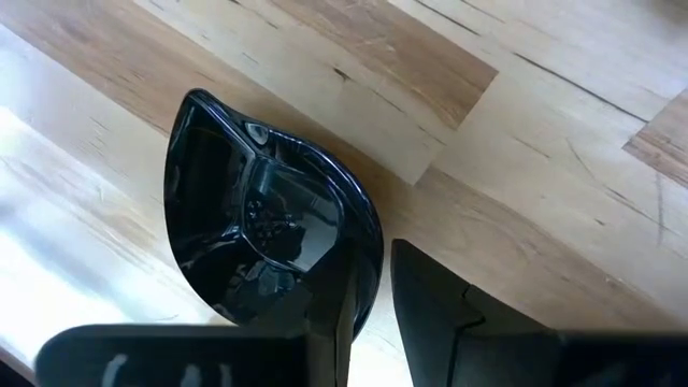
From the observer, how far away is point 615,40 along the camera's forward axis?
0.297ft

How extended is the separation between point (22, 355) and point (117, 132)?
28.3 centimetres

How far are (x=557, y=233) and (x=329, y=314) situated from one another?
0.091 metres

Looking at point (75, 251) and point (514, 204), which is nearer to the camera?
point (514, 204)

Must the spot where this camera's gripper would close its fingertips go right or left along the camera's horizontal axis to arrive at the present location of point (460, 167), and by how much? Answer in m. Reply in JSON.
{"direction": "right", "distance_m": 0.028}

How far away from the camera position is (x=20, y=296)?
26.1 cm

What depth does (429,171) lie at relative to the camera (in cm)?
12.1

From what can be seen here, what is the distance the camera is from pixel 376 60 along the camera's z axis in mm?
112

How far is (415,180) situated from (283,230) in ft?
0.165

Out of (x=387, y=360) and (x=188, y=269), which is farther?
(x=387, y=360)

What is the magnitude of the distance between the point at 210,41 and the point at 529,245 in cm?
13.6

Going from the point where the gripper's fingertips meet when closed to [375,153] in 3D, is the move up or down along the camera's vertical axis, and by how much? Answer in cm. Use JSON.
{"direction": "up", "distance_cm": 3.4}

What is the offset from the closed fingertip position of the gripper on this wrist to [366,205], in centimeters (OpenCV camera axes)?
(-0.4, -1.6, 0.2)

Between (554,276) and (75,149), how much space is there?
22.5 centimetres

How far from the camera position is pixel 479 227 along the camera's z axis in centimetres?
12.2

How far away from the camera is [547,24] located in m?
0.094

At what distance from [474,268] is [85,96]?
0.187 meters

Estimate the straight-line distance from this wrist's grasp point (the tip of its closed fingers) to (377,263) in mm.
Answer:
6

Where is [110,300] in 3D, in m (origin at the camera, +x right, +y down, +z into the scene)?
(-0.152, 0.067, 0.222)

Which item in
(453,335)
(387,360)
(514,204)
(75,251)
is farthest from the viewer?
(75,251)

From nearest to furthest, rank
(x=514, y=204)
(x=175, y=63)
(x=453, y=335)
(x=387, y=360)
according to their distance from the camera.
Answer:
(x=453, y=335)
(x=514, y=204)
(x=175, y=63)
(x=387, y=360)

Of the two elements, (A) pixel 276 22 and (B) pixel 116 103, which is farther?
(B) pixel 116 103

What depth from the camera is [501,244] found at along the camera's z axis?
0.122 meters

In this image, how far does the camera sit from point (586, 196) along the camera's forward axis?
0.352 feet

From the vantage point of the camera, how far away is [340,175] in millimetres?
112

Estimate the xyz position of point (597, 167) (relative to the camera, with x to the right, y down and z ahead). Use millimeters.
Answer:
(75, -9, 103)

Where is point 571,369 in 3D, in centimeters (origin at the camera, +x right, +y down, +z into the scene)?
(2.4, 1.8, 3.6)
